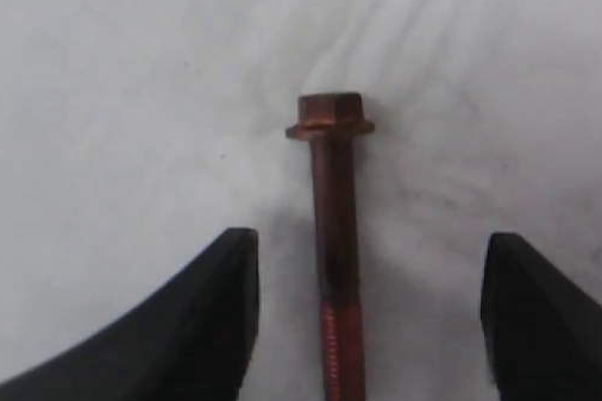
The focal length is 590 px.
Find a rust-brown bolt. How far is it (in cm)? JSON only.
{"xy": [338, 265], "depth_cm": 13.2}
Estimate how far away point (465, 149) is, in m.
0.143
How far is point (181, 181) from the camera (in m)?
0.141
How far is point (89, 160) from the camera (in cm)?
14.1
